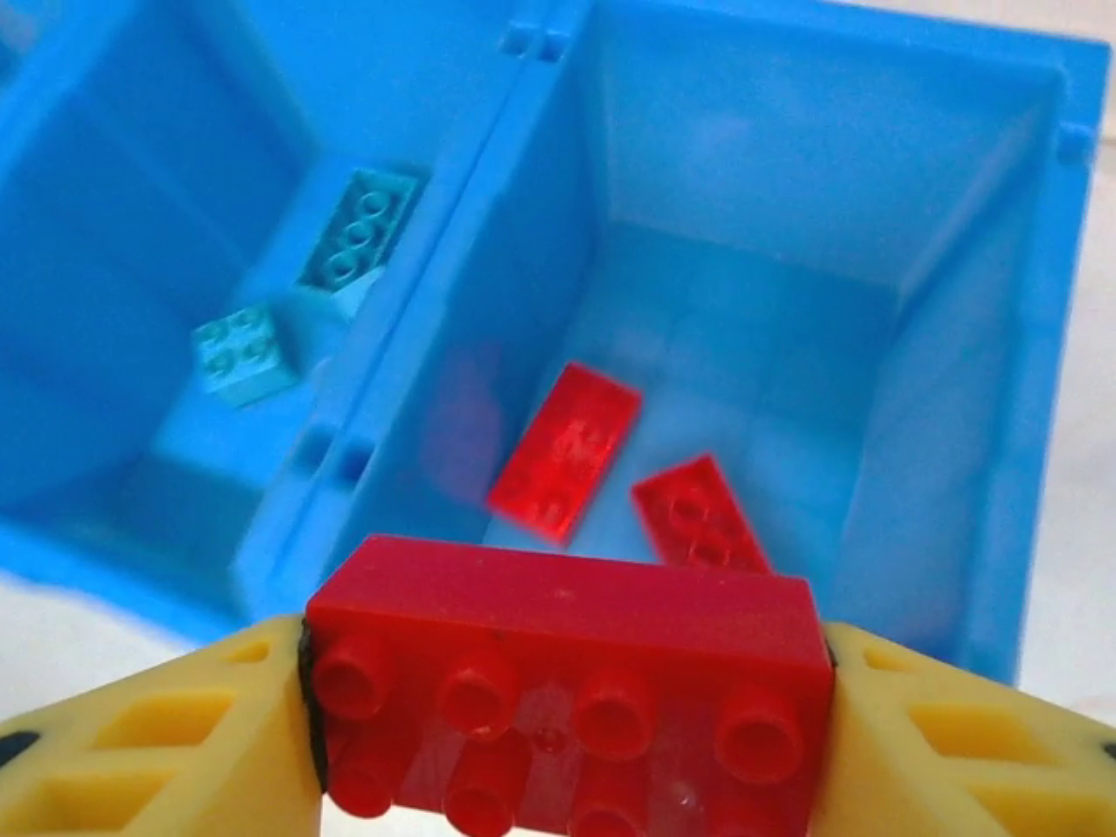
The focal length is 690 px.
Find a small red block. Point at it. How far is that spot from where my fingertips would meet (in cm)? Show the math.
Where the fingertips would meet: pixel (564, 663), depth ≈ 9.4 cm
Small red block: pixel (567, 449), depth ≈ 25.0 cm
Forward = object depth − fingertip depth = 25.0 − 9.4 = 15.6 cm
Right of the fingertips ≈ 0.3 cm
Down from the fingertips ≈ -2.3 cm
Straight-line distance = √(forward² + right² + down²) = √(15.6² + 0.3² + (-2.3)²) = 15.8 cm
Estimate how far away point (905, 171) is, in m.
0.224
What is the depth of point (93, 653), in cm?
26.5
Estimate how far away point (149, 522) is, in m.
0.277
